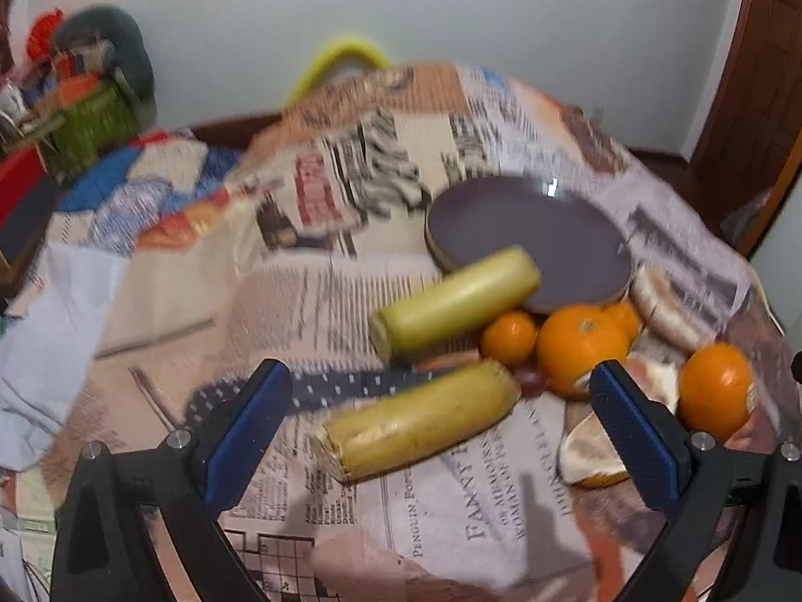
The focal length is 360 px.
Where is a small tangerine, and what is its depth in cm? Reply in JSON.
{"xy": [508, 337], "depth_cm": 22.2}
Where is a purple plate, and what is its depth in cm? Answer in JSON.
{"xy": [529, 240], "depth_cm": 33.1}
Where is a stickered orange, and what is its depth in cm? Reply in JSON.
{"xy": [718, 390], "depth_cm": 16.6}
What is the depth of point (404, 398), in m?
0.173
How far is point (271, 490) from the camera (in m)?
0.144
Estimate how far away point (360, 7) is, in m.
1.130
